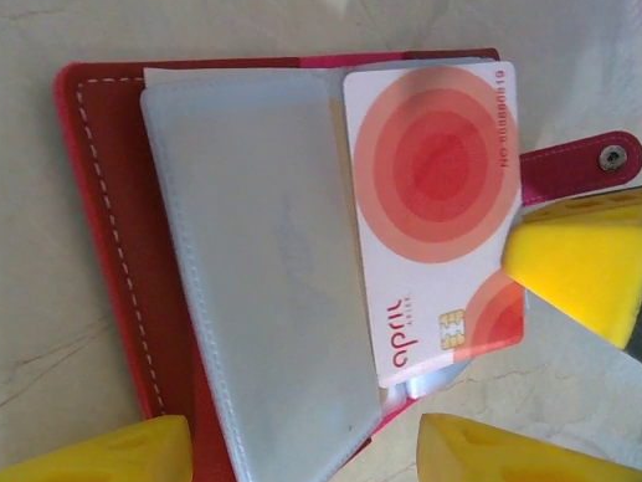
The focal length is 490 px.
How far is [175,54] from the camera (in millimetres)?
98

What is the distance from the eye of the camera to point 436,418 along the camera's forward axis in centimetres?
8.6

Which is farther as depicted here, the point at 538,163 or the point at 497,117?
the point at 538,163

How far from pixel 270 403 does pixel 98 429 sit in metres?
0.033

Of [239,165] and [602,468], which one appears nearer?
[602,468]

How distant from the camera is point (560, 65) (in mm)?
242

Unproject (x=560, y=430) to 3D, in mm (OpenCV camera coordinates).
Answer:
(121, 96, 248)

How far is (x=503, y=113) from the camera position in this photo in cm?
14.3

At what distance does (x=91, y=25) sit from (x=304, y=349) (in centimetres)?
7.5

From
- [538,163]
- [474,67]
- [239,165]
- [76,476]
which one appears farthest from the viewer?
[538,163]

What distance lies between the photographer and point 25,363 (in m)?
0.078

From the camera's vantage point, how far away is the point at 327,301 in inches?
4.38

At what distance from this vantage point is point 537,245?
144 millimetres

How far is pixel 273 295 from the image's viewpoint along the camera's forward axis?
0.325 ft

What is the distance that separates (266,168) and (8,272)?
49 mm

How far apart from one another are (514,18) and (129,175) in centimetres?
18.5

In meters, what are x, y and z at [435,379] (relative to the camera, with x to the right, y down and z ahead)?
(0.034, 0.042, 0.146)

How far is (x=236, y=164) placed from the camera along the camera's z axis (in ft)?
0.302

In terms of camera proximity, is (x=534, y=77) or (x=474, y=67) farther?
(x=534, y=77)

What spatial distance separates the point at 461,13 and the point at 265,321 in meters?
0.138

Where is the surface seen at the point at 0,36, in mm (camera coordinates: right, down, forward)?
(-51, -33, 76)

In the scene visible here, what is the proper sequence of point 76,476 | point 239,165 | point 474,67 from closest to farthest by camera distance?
point 76,476, point 239,165, point 474,67
